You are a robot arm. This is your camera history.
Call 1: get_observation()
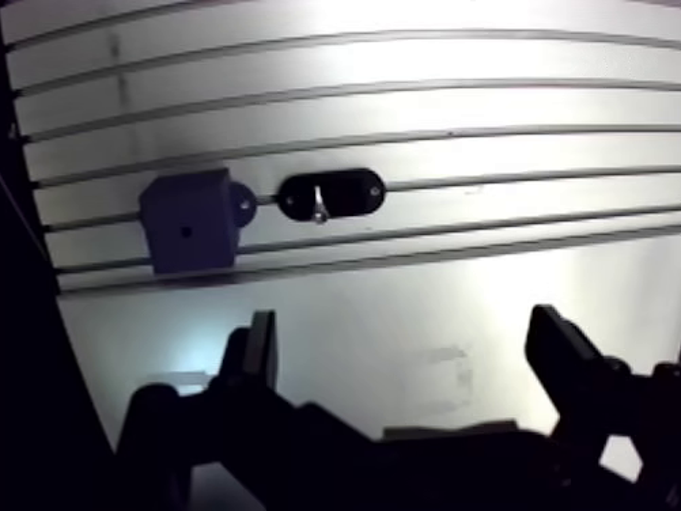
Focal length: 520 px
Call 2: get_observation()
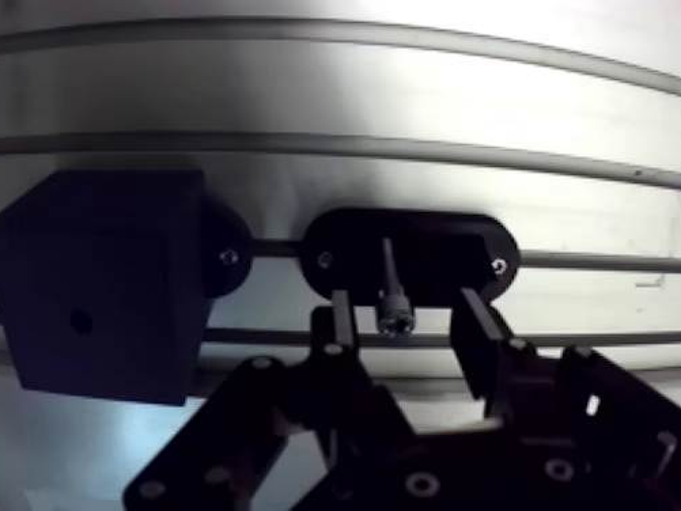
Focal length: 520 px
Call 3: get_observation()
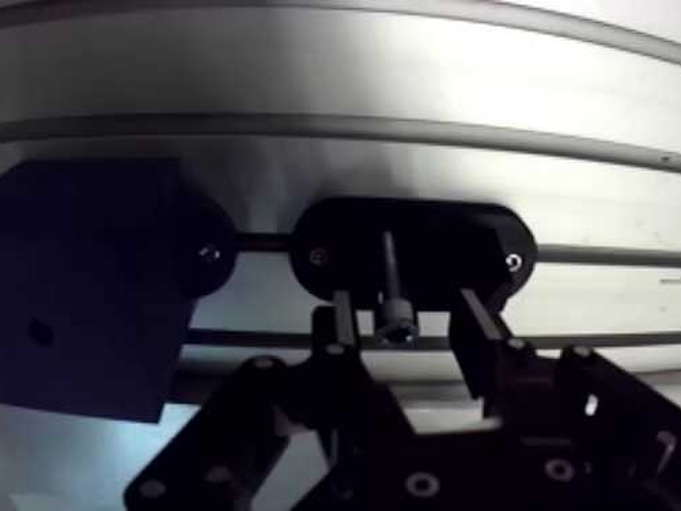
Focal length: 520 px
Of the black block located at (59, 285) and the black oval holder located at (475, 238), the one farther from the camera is the black oval holder.
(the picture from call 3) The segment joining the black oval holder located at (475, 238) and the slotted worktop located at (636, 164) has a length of 0.090 m.
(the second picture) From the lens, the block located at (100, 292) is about 0.169 m away.
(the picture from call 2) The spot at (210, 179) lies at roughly 0.226 m from the camera.
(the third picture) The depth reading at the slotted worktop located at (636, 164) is 0.209 m.
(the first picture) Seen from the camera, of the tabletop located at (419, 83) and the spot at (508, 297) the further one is the spot at (508, 297).
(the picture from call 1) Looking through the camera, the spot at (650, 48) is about 0.476 m away.
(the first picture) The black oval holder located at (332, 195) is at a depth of 0.498 m.
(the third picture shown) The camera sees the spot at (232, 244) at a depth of 0.207 m.
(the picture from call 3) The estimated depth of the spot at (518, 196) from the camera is 0.210 m.
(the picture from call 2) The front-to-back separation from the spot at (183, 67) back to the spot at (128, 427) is 0.068 m.
